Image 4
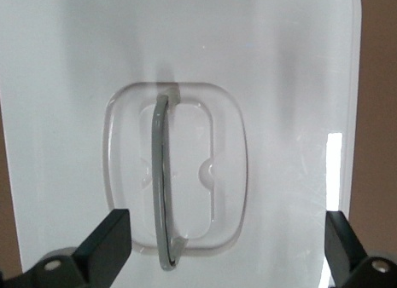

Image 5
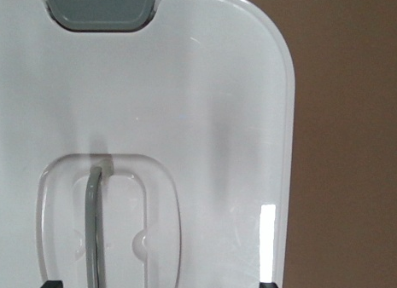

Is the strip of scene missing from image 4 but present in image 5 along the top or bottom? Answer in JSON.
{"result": "top"}
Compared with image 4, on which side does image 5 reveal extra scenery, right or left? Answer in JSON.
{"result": "right"}
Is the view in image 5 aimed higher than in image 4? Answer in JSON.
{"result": "yes"}
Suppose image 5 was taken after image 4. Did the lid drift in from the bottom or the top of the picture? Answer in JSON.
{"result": "the top"}
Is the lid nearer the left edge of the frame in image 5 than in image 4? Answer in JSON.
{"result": "yes"}
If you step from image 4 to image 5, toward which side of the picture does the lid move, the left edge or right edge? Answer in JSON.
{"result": "left edge"}
